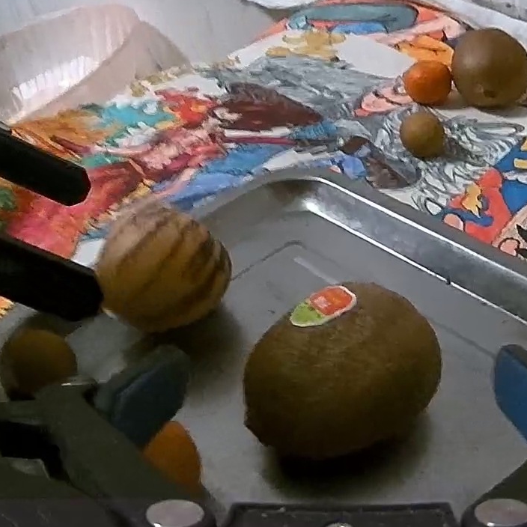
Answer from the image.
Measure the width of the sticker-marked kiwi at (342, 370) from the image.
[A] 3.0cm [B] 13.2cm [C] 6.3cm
[C]
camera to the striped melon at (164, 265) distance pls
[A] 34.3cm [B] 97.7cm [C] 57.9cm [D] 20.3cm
[D]
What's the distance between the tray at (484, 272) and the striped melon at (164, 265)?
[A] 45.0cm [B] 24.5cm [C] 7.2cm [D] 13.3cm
[D]
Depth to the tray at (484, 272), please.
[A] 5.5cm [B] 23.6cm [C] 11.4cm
[B]
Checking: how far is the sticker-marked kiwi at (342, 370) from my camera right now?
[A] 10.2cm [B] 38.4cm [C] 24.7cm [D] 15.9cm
[D]
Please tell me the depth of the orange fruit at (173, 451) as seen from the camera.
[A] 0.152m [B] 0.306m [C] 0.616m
[A]
